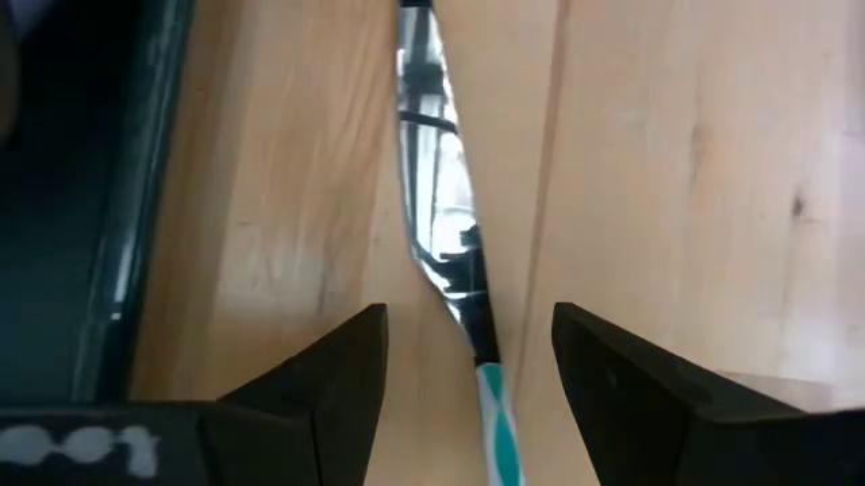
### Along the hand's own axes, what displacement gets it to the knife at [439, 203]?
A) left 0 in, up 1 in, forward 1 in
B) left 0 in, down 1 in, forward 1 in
A

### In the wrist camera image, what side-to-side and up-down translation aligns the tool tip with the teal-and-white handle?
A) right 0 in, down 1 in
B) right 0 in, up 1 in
A

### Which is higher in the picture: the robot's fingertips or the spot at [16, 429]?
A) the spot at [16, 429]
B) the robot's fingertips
B

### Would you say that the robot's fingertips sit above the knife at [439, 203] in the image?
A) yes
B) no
B

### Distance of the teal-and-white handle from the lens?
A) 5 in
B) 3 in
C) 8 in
A

